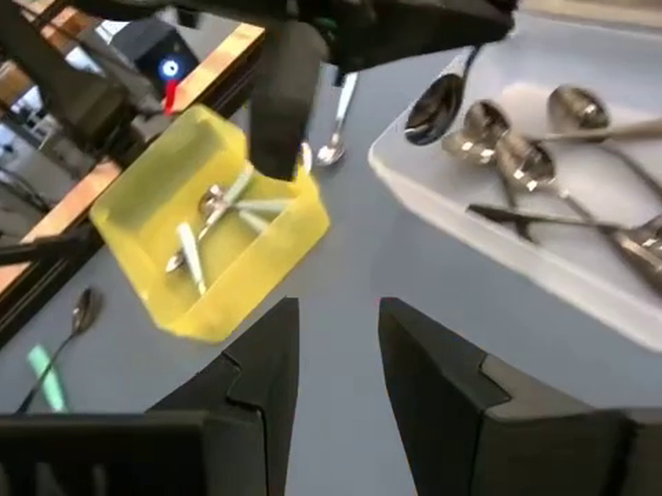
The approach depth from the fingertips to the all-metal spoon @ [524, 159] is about 0.28 meters.
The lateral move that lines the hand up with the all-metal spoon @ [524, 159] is 0.17 meters right.
